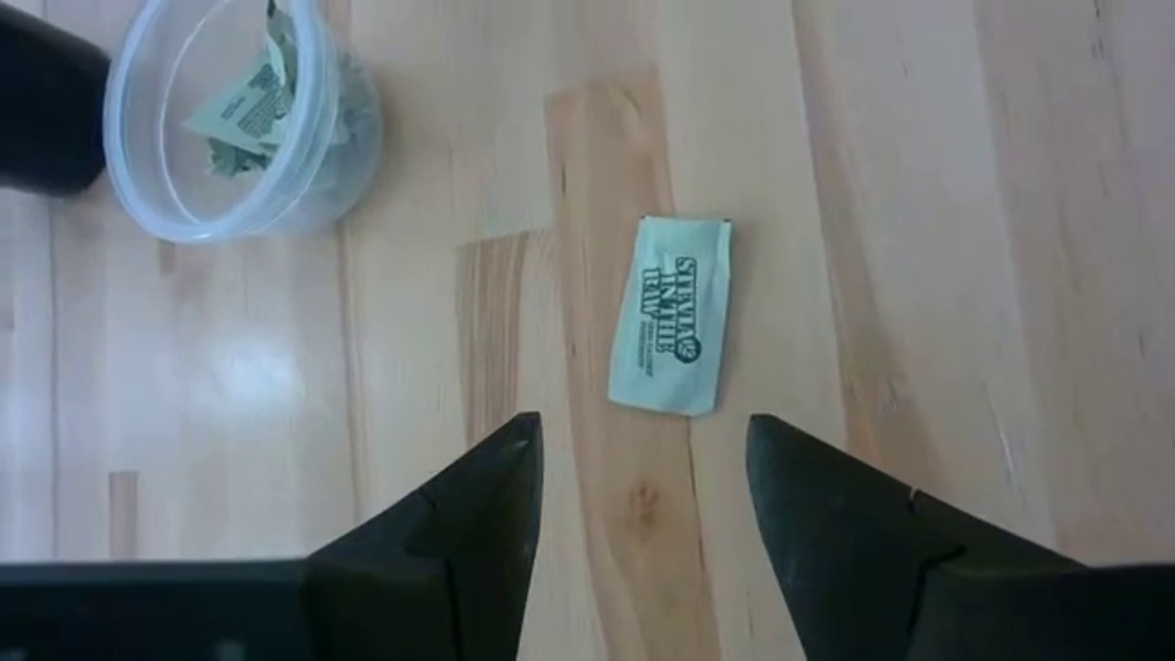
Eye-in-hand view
To grasp the small green-and-white paper sweetener packet, the gripper must open about 3.3 cm.
Lengthwise, the small green-and-white paper sweetener packet comes in at around 6.1 cm.
